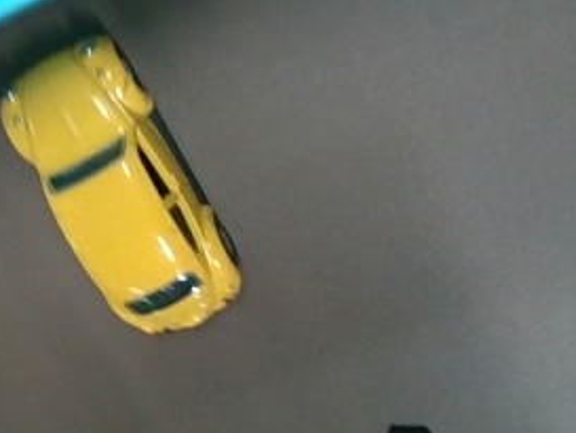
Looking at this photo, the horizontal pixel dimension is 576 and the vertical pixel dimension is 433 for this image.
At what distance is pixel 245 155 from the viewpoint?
0.290 m

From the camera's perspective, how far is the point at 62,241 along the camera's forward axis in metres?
0.299

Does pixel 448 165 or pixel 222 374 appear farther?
pixel 222 374

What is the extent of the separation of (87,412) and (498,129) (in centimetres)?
18.6

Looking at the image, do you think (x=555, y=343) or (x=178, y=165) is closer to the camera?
(x=178, y=165)

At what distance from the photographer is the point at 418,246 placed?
300mm

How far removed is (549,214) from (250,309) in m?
0.111

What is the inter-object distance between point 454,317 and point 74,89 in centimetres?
15.8

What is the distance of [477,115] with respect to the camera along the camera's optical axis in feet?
0.940

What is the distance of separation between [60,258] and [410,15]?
0.502ft

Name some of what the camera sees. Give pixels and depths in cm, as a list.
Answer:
- car [121, 201]: 26.0 cm

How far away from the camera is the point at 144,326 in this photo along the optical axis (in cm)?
28.9

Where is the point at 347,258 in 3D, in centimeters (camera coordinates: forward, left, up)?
(30.1, -2.1, -1.5)

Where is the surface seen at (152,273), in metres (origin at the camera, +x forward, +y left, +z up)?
(0.267, 0.044, -0.019)

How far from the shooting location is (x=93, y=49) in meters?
0.265

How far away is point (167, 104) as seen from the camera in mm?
286

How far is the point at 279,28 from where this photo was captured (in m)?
0.278
